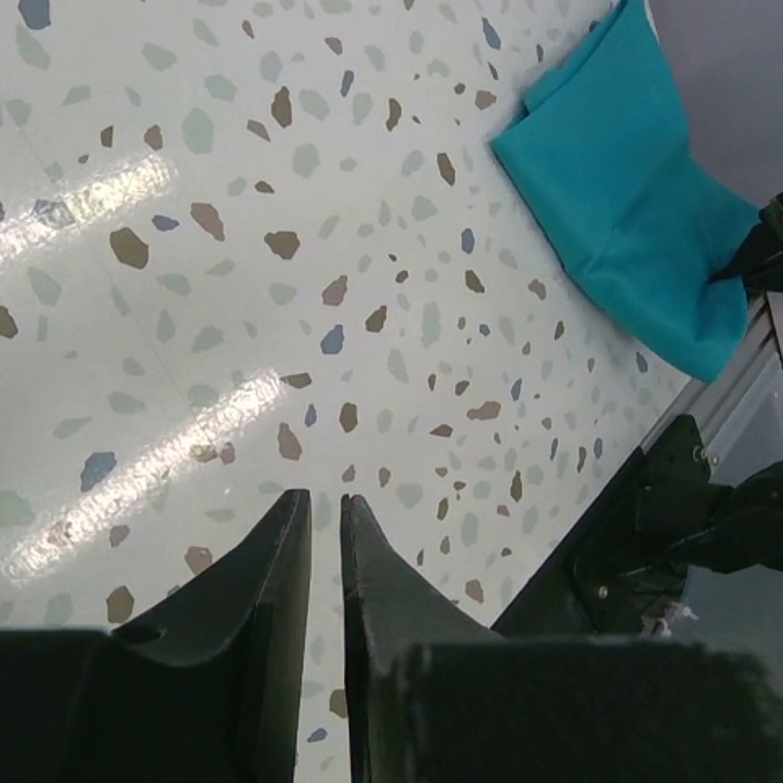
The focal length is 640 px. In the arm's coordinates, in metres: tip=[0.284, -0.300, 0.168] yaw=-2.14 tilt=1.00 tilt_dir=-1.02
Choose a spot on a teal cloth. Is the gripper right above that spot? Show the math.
Teal cloth: at (640, 227)
Going straight down, the gripper lands at: (133, 455)
Gap right in the picture: about 0.359 m
Gap up in the picture: about 0.155 m
Picture right, in the arm's axes = (cos(yaw), sin(yaw)) = (cos(-2.14), sin(-2.14)) = (-0.539, -0.842)
Picture up, in the arm's axes = (-sin(yaw), cos(yaw)) = (0.842, -0.539)
Move = gap right * picture right + gap up * picture up = 0.359 * (-0.539, -0.842) + 0.155 * (0.842, -0.539) = (-0.063, -0.386) m
Target = tip + move = (0.284, -0.300) + (-0.063, -0.386) = (0.221, -0.686) m
Length of the move = sqrt((-0.063)^2 + (-0.386)^2) = 0.391 m
Lined up (within 0.02 m)? 0.391 >= 0.02, so no
